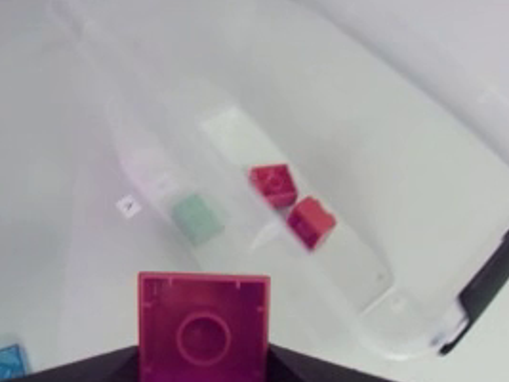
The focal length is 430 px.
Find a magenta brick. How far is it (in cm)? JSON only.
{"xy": [203, 344], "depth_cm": 10.1}
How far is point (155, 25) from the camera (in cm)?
29.6
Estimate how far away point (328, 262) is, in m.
0.343
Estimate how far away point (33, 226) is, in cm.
33.9
